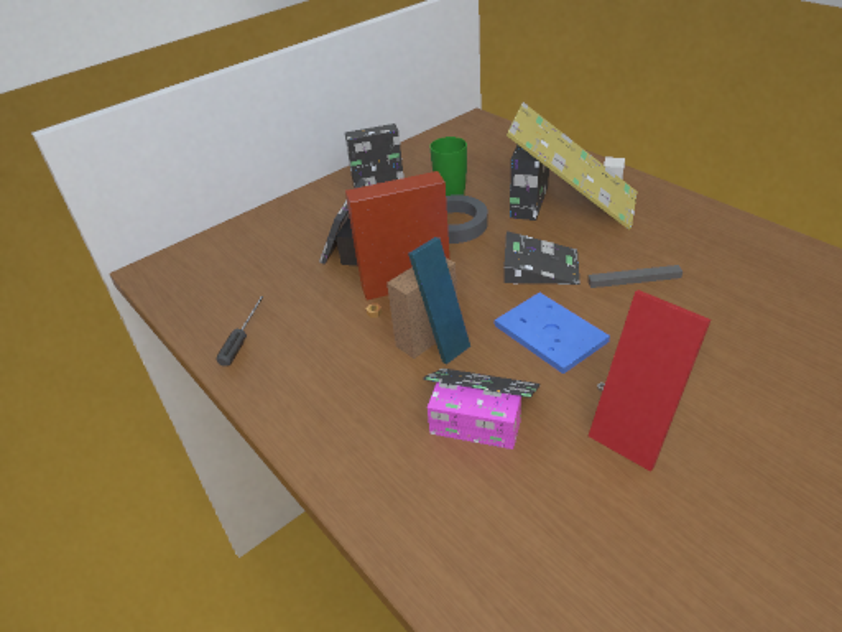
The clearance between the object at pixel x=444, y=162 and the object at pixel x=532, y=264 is 6.6 inches.
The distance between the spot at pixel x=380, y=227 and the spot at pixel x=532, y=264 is 9.3 inches.
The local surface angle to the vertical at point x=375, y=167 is 0°.
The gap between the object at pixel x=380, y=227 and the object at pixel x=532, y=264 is 3.2 inches.
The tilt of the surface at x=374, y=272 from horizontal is 90°.
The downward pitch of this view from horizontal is 40°.
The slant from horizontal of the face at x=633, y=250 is 0°.
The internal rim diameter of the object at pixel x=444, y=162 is 2.3 inches.
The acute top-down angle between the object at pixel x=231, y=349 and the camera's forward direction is 16°.
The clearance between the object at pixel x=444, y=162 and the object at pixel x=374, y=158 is 2.0 inches.
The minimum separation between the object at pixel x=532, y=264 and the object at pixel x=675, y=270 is 0.4 inches.
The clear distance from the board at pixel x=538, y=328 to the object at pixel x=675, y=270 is 2.7 inches.
